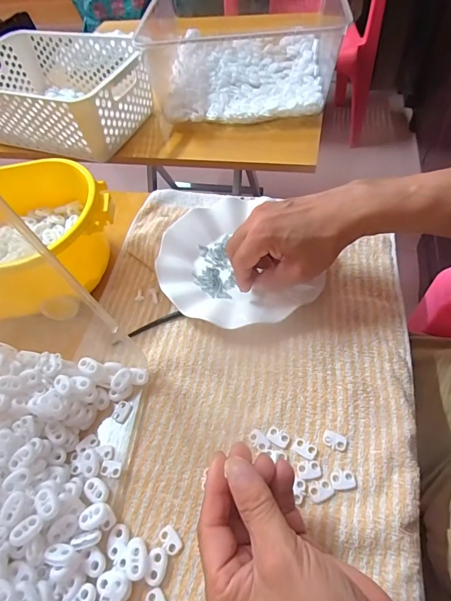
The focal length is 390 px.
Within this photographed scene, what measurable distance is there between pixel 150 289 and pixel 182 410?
14.4 cm

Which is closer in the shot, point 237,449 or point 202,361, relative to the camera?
point 237,449

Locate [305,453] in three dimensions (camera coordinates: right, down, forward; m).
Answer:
(0.065, 0.125, 0.325)

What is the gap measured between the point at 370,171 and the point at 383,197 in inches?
49.36

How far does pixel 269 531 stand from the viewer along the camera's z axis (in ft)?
0.72

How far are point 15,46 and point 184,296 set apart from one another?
63.7 centimetres

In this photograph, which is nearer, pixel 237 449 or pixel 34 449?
pixel 237 449

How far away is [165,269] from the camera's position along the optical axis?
429mm

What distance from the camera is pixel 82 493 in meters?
0.31

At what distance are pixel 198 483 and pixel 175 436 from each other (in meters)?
0.04

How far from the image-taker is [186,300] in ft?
1.33

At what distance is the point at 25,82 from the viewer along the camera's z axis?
71.7cm

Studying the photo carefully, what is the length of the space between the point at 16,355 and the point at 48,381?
39mm

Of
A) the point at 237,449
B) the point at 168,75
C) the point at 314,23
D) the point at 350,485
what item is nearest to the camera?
the point at 237,449

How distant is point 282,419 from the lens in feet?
1.13

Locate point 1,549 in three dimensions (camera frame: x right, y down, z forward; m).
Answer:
(-0.153, 0.169, 0.264)

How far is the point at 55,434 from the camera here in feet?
1.08

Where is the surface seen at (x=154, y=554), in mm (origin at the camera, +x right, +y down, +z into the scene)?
(-53, 185, 288)

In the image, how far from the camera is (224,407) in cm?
35.4

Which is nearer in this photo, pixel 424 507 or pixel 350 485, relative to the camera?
pixel 350 485

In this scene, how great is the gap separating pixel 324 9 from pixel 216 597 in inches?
46.34

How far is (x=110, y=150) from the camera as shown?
595 mm

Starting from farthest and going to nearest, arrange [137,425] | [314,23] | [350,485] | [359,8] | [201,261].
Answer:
[359,8] → [314,23] → [201,261] → [137,425] → [350,485]
